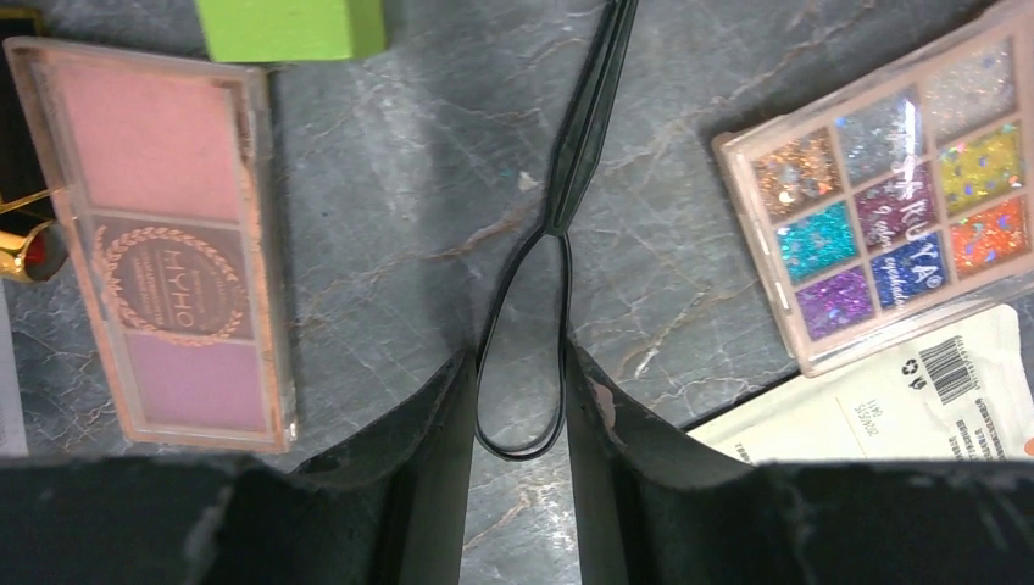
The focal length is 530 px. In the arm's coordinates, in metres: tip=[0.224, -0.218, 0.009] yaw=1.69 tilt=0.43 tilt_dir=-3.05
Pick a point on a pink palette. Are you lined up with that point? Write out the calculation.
Pink palette: pixel (149, 122)
Spot straight below the gripper: (518, 356)
Error right in the picture: about -0.078 m
Error up in the picture: about 0.067 m
Picture right, in the arm's axes = (cos(yaw), sin(yaw)) = (cos(1.69), sin(1.69)) = (-0.119, 0.993)
Picture up, in the arm's axes = (-sin(yaw), cos(yaw)) = (-0.993, -0.119)
Move = error right * picture right + error up * picture up = -0.078 * (-0.119, 0.993) + 0.067 * (-0.993, -0.119) = (-0.057, -0.085) m
Goal = tip + move = (0.224, -0.218) + (-0.057, -0.085) = (0.167, -0.303) m
Length of the move = sqrt((-0.057)^2 + (-0.085)^2) = 0.102 m
Lined up (within 0.02 m)? 0.102 >= 0.02, so no
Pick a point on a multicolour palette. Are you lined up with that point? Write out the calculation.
Multicolour palette: pixel (877, 179)
Spot straight below the gripper: (518, 356)
Error right in the picture: about 0.084 m
Error up in the picture: about 0.052 m
Picture right, in the arm's axes = (cos(yaw), sin(yaw)) = (cos(1.69), sin(1.69)) = (-0.119, 0.993)
Picture up, in the arm's axes = (-sin(yaw), cos(yaw)) = (-0.993, -0.119)
Move = error right * picture right + error up * picture up = 0.084 * (-0.119, 0.993) + 0.052 * (-0.993, -0.119) = (-0.062, 0.077) m
Goal = tip + move = (0.224, -0.218) + (-0.062, 0.077) = (0.162, -0.141) m
Length of the move = sqrt((-0.062)^2 + 0.077^2) = 0.099 m
Lined up (within 0.02 m)? 0.099 >= 0.02, so no
